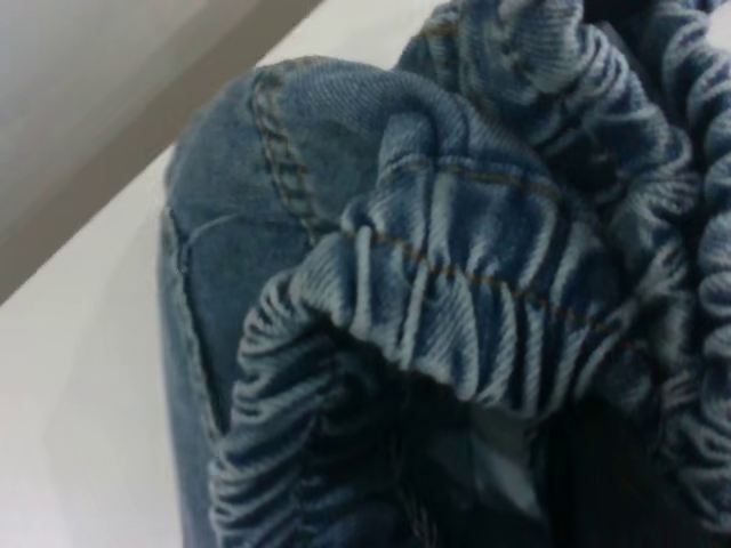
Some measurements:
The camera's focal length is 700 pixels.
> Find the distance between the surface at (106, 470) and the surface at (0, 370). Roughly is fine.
That's roughly 7 centimetres.
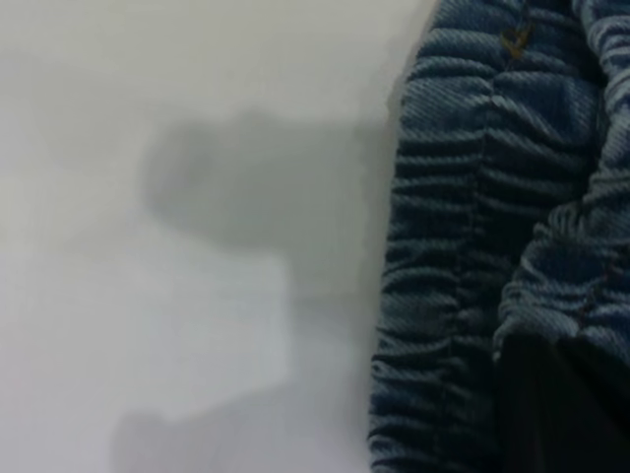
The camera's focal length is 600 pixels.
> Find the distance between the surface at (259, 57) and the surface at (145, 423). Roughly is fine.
That's roughly 9 centimetres.
